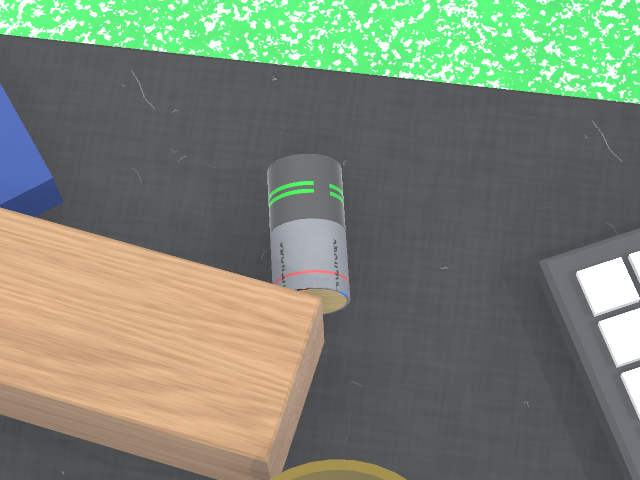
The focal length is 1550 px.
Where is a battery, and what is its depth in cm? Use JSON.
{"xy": [309, 228], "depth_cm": 51.7}
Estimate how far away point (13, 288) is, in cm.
49.3
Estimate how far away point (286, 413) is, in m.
0.482
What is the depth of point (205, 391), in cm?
47.7
